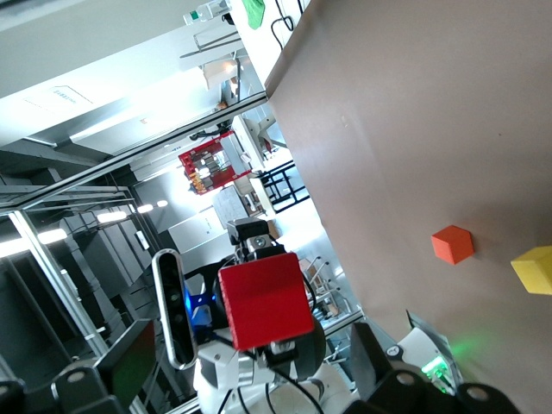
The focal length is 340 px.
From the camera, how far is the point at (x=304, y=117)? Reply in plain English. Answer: 1.194 meters.
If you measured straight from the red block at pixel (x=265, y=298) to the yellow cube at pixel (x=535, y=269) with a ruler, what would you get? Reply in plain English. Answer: Close to 0.426 meters.
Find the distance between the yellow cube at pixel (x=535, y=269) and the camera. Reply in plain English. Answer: About 0.445 meters.
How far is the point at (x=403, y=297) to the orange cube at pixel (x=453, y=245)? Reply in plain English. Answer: It comes to 0.518 meters.
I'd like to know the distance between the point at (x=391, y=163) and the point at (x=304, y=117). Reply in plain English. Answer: 0.506 meters or so.
